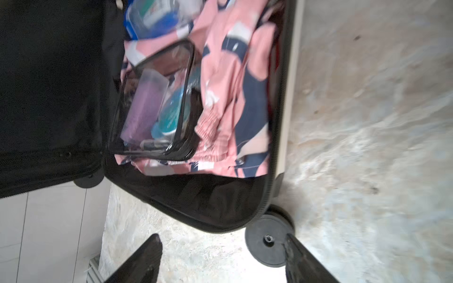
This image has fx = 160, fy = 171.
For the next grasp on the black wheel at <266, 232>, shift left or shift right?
right
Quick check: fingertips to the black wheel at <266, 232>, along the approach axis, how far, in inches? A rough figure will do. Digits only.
3
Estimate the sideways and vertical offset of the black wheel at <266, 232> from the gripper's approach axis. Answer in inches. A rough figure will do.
right 2; down 3
